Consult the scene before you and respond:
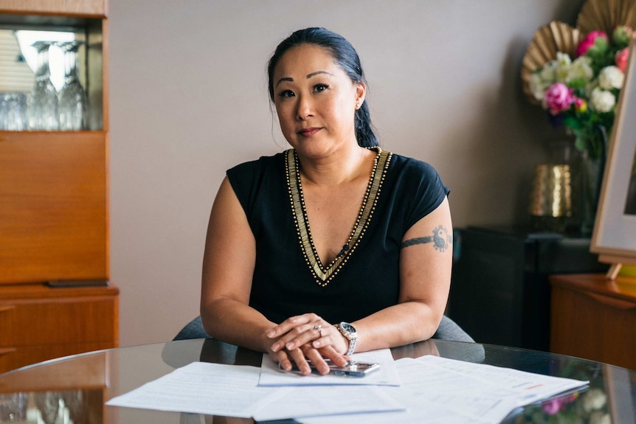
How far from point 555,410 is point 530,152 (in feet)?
8.52

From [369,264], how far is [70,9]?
146cm

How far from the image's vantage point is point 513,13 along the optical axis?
11.5 feet

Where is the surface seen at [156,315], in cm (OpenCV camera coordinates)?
(-69, 45, 314)

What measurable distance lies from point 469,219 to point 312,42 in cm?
179

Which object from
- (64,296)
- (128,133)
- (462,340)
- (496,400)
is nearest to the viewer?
(496,400)

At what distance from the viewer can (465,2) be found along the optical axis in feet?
11.3

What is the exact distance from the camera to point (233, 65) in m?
3.16

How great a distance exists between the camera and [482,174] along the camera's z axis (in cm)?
354

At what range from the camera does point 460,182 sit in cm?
351

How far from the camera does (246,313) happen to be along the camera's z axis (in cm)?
168

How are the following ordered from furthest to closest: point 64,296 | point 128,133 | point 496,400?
point 128,133 → point 64,296 → point 496,400

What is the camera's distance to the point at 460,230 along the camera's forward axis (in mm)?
3496

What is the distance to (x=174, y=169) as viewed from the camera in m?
3.11

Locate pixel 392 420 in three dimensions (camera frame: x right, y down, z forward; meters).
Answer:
(0.11, 0.30, 1.06)

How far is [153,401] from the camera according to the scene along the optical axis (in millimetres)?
1182

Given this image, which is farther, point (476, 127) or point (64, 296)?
point (476, 127)

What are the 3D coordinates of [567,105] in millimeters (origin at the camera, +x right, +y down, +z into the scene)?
(1077, -461, 3164)

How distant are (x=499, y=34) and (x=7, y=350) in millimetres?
2532

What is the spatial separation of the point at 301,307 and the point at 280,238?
0.20 meters

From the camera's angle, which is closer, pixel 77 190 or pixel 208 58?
pixel 77 190

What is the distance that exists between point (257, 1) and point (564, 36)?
141 cm

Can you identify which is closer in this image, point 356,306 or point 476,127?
point 356,306
